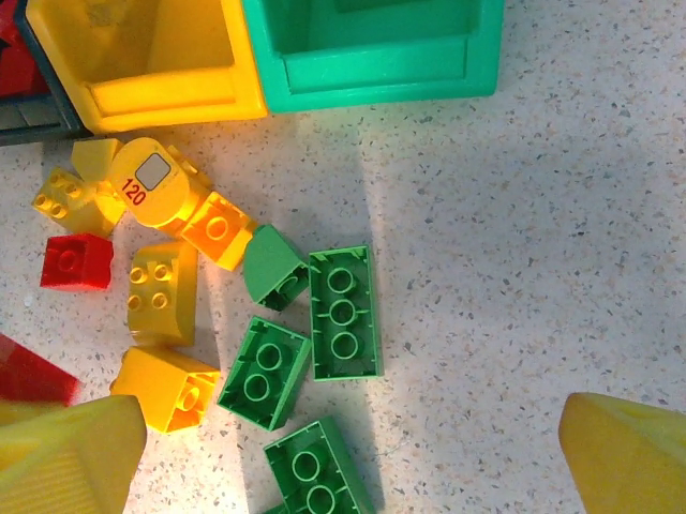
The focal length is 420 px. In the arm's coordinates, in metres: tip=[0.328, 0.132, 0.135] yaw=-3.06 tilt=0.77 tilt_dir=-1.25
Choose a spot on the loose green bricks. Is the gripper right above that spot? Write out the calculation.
Loose green bricks: at (345, 312)
Going straight down, the gripper lands at: (406, 398)
Gap right in the picture ≈ -0.028 m
Gap up in the picture ≈ 0.042 m
Picture right, in the arm's axes = (cos(yaw), sin(yaw)) = (cos(-3.06), sin(-3.06)) = (-0.997, -0.082)
Picture up, in the arm's axes = (-sin(yaw), cos(yaw)) = (0.082, -0.997)
Move = gap right × picture right + gap up × picture up = -0.028 × (-0.997, -0.082) + 0.042 × (0.082, -0.997) = (0.031, -0.040) m
Goal = tip + move = (0.328, 0.132) + (0.031, -0.040) = (0.359, 0.092) m
Distance to move = √(0.031² + (-0.040)²) = 0.051 m
Lined up (within 0.02 m)? 0.051 ≥ 0.02, so no
